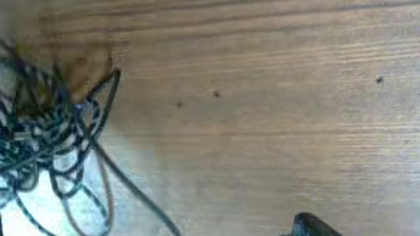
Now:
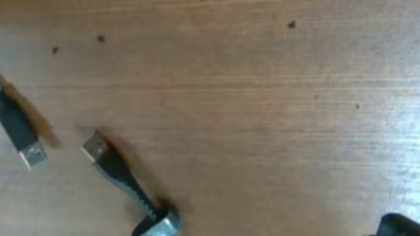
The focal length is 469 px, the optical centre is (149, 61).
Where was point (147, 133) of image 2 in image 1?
[257, 173]
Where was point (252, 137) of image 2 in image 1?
[351, 177]
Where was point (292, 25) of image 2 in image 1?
[380, 80]
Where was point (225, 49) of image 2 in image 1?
[322, 101]
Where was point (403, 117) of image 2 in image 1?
out of view
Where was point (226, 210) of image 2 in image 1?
out of view
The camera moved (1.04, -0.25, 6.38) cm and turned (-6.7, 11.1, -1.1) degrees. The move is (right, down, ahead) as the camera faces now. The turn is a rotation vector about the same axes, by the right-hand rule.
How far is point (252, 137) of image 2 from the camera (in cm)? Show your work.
In image 1: (351, 177)
Lens distortion: small
Without the rotation = (351, 177) rotated by (6.7, -11.1, 1.1) degrees = (246, 118)
Disparity in y = 118 - 137 = -19 px
Pixels from centre = 118 - 61 = 57 px
Depth = (focal length * move down - pixels from centre * move ahead) / disparity = (469 * (-0.25) - 57 * 6.38) / (-19) = (-117.25 - 363.66) / (-19) = -480.91 / (-19) = 25.3 cm
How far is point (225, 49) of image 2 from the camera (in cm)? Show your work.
In image 1: (322, 101)
Lens distortion: small
Without the rotation = (322, 101) rotated by (6.7, -11.1, 1.1) degrees = (224, 48)
Disparity in x = 224 - 225 = -1 px, too small to triangulate
Estimated depth ~ 23.8 cm
